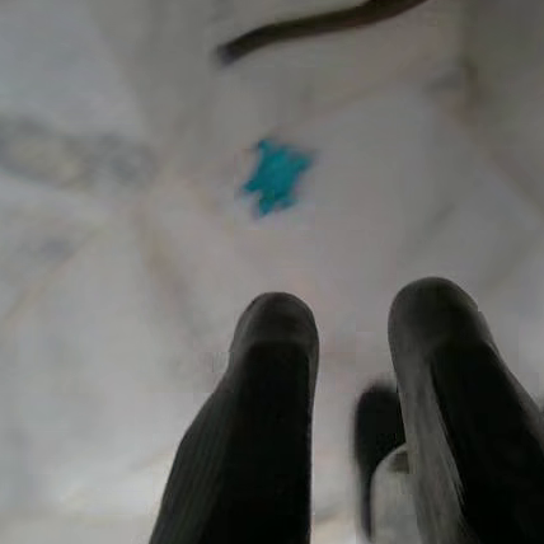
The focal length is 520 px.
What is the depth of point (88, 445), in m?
0.666
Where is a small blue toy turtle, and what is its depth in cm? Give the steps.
Pixel: (282, 164)
Opposite edges: (259, 215), (288, 145)
Apparent size = √((288 - 259)² + (215 - 145)²) = 76 px
True size ≈ 9.3 cm
Depth = focal length × true size / apparent size = 520 × 9.3 / 76 = 63.6 cm
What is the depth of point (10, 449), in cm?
67.2
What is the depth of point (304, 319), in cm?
11.0
